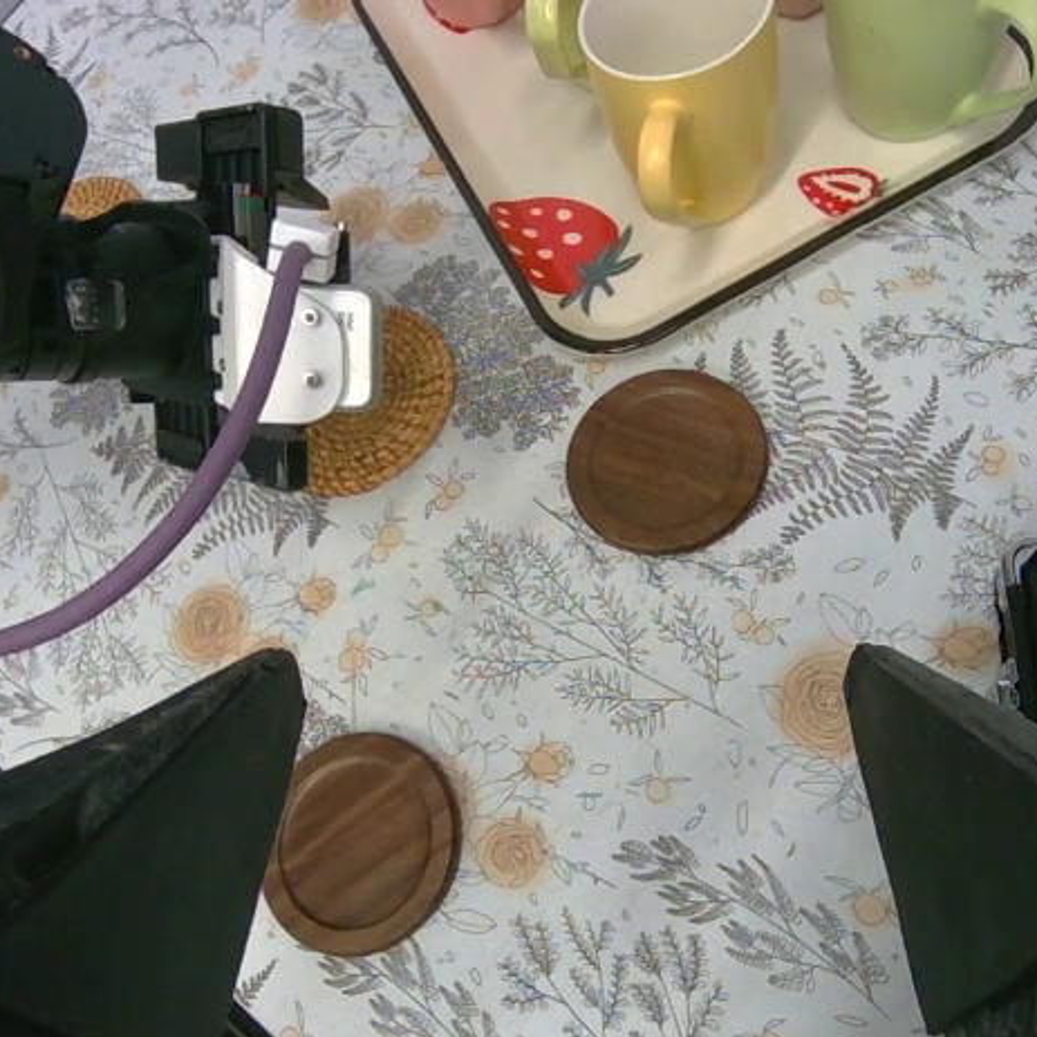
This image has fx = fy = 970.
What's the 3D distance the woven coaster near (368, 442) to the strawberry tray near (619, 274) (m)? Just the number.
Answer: 0.147
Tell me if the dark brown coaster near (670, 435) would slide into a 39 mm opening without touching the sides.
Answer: no
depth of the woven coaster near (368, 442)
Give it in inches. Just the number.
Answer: 18.5
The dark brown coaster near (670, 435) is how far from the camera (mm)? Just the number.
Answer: 434
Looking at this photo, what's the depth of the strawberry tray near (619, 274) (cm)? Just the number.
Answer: 47.5
